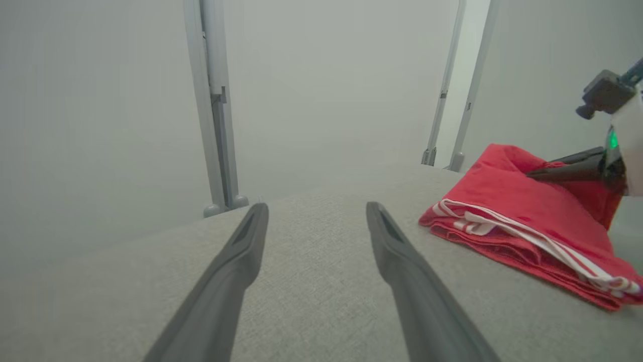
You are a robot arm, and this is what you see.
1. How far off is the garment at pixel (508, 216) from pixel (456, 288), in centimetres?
roughly 10.8 centimetres
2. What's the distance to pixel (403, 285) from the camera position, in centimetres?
roughly 7.1 centimetres
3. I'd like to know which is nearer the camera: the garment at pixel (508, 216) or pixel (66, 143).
the garment at pixel (508, 216)
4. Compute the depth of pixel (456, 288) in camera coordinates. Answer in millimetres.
roughly 202 millimetres
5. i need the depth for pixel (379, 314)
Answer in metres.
roughly 0.176 metres
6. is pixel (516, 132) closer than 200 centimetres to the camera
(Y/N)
Y
